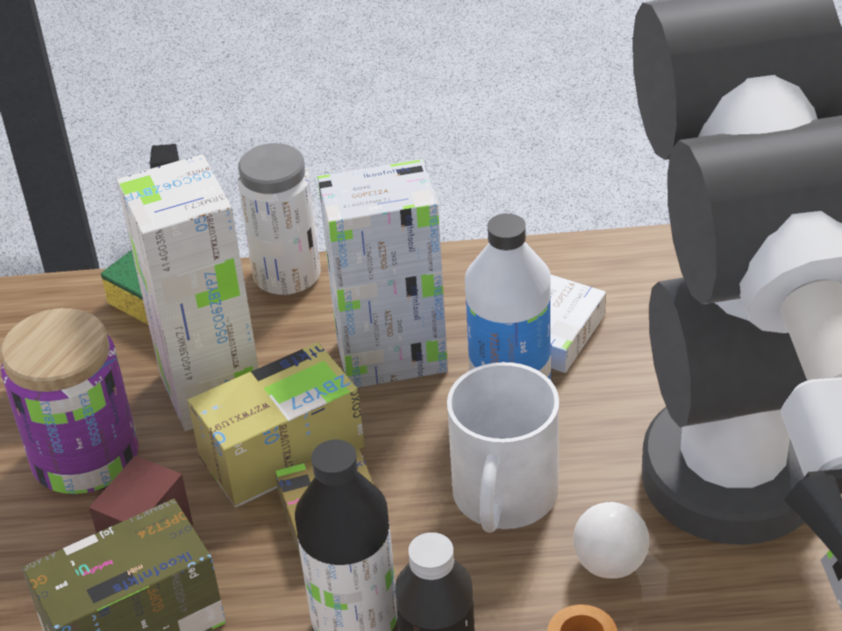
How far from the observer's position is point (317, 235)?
2983 millimetres

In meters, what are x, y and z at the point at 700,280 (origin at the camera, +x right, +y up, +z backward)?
(0.182, 0.023, -1.070)

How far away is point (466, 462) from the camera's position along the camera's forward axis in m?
1.25

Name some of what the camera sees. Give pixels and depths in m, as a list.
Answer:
- bottle [509, 300]: 1.286 m
- jar [279, 218]: 1.432 m

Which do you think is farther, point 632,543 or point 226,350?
point 226,350

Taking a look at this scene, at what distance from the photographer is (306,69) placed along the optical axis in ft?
11.10

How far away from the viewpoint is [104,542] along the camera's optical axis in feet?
3.90

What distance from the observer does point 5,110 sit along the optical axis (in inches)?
105.10

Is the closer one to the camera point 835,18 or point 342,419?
point 835,18

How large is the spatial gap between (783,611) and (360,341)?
16.01 inches

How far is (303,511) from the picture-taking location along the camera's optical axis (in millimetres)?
1120

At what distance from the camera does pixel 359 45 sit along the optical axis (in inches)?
135.43

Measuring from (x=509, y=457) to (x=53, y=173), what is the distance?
171.3 centimetres

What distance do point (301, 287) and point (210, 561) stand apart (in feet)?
1.23

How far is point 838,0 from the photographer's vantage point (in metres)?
3.47

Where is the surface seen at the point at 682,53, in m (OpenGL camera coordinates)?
(0.170, 0.170, -1.069)

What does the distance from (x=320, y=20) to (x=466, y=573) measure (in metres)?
2.53

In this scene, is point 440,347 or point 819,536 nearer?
point 819,536
